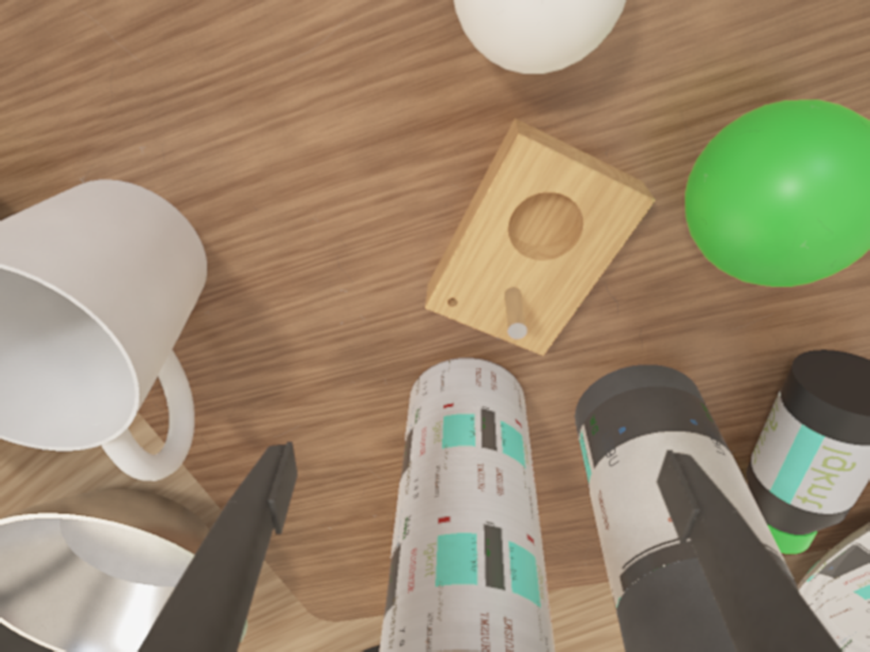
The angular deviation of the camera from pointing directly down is 35 degrees.
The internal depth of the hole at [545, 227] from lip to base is 1.2 centimeters.
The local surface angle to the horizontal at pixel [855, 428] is 17 degrees.
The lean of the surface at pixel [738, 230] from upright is 41 degrees.
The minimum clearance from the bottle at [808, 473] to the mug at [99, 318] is 24.0 centimeters.
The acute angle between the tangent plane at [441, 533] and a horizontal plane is 90 degrees.
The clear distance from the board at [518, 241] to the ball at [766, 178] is 0.9 centimeters.
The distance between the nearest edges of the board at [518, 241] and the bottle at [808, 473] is 9.5 centimeters.
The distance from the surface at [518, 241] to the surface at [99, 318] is 14.0 centimeters.
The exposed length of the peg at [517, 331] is 2.4 centimeters.
